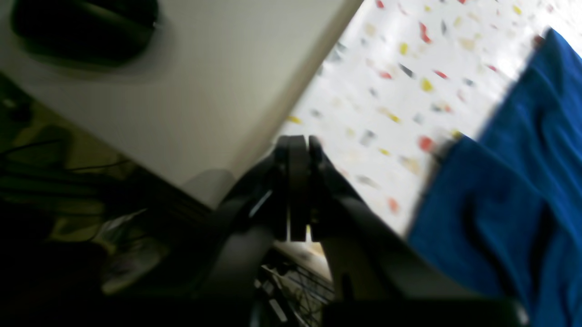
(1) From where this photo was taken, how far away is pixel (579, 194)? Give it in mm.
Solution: 210mm
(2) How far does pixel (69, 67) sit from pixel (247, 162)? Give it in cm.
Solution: 14.5cm
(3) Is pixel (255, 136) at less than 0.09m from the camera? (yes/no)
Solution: No
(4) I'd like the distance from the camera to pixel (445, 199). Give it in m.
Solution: 0.194m
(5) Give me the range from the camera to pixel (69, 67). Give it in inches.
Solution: 6.9in
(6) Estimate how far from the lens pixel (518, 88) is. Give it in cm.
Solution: 22.2cm
